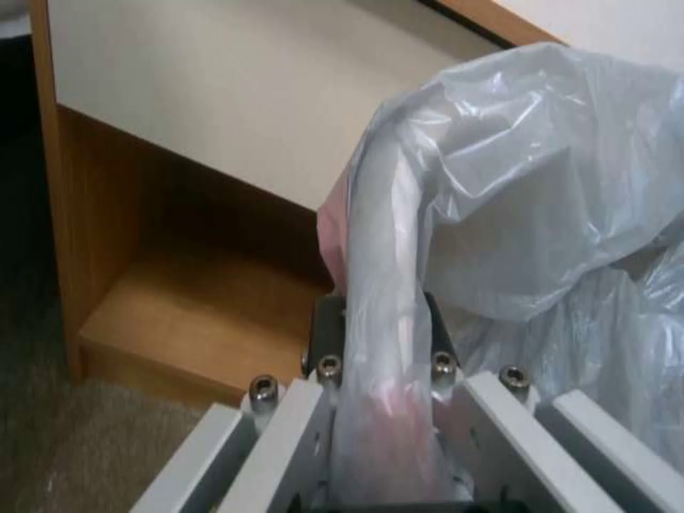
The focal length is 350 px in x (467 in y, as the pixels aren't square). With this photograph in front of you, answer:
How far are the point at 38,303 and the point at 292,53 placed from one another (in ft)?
1.478

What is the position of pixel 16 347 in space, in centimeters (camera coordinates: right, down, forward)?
(-40.3, 7.9, 42.7)

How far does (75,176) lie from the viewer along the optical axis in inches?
13.04

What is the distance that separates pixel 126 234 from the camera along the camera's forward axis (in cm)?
46.4

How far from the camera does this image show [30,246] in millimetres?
483

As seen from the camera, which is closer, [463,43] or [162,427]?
[463,43]

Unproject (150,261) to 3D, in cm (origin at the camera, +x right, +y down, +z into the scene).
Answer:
(-28.1, -0.1, 50.9)

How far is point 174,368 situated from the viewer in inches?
16.74

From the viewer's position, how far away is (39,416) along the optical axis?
1.305 feet

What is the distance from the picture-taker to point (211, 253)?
0.562 m

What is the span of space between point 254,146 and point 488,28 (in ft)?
0.627

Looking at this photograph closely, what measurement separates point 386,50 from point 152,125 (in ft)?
0.645

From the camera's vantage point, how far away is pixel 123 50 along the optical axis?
263mm

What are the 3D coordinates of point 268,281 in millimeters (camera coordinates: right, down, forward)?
(-119, 24, 569)

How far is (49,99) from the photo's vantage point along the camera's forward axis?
281 millimetres

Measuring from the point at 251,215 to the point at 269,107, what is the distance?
0.392m

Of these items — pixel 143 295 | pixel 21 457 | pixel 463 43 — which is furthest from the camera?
pixel 143 295

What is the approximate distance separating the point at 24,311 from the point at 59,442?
0.154 meters

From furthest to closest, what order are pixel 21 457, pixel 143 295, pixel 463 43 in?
1. pixel 143 295
2. pixel 21 457
3. pixel 463 43

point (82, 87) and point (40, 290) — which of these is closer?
point (82, 87)

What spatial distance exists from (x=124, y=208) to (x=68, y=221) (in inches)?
3.90

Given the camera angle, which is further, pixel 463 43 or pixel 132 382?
pixel 132 382

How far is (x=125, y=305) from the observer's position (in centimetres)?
45.0
